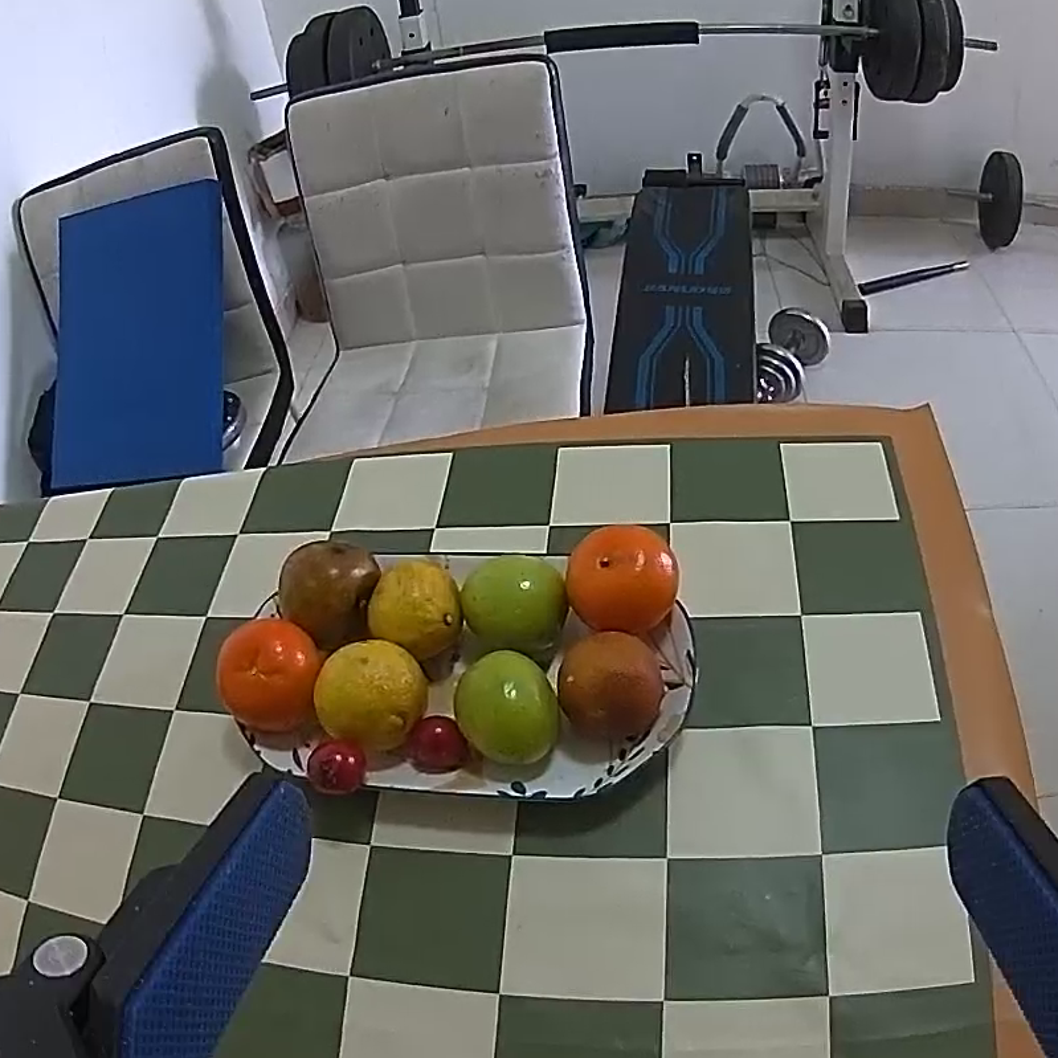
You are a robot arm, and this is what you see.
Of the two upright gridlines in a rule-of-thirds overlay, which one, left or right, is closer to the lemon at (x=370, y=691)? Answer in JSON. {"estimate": "left"}
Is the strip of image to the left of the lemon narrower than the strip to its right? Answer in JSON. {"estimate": "yes"}
